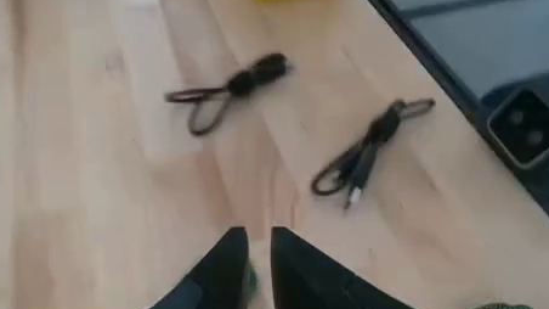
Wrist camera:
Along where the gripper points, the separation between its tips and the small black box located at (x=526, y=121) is 15.5 cm.
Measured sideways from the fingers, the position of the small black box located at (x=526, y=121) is 18.5 cm right.
